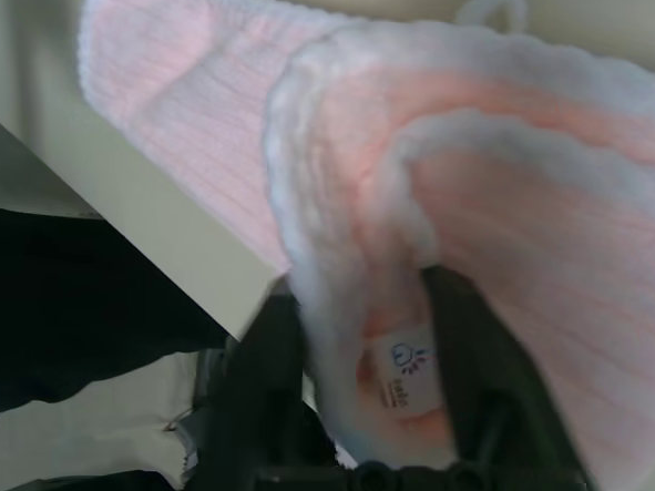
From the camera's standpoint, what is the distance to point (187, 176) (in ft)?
0.87

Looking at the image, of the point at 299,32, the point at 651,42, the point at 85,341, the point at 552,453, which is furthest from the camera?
the point at 85,341

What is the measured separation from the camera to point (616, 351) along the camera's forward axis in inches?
5.44

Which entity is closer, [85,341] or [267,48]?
[267,48]

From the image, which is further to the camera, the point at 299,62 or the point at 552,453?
the point at 299,62

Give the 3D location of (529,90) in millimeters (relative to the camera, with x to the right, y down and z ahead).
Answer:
(64, -49, 138)

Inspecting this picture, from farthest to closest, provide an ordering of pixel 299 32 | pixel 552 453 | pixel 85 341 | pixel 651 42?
pixel 85 341 → pixel 299 32 → pixel 651 42 → pixel 552 453

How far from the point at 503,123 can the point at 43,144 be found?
0.43 meters

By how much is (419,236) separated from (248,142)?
11.3cm

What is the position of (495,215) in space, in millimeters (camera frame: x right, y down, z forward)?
(53, -9, 138)

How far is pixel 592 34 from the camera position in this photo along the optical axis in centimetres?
12.8

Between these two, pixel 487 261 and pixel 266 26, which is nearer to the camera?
pixel 487 261

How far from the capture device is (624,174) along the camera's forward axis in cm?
12.8

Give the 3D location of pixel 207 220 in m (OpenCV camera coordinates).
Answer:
(-0.074, -0.016, 0.270)

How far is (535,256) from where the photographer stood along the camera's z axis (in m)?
0.13

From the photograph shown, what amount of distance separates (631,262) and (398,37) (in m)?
0.10

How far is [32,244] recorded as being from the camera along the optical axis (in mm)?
610

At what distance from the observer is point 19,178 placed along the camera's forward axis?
88.9cm

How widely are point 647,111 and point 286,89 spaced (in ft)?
0.36

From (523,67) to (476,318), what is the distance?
0.09m

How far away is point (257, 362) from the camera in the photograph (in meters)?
0.10

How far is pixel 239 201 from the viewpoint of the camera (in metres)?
0.24

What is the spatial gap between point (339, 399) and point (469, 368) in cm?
4.2
